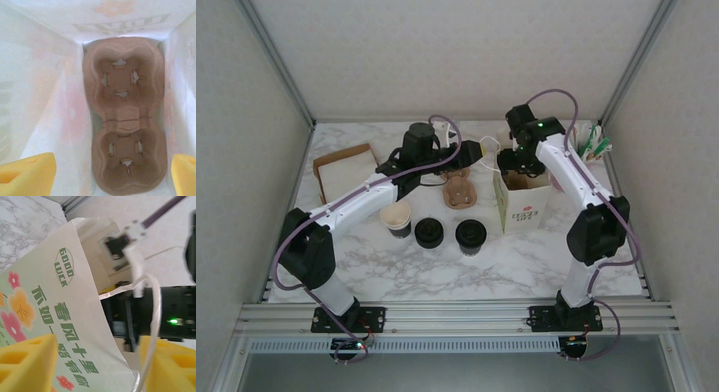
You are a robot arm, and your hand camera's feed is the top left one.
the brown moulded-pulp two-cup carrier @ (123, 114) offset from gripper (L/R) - right: 0.5 inches
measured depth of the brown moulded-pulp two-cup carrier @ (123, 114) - 8.6 inches
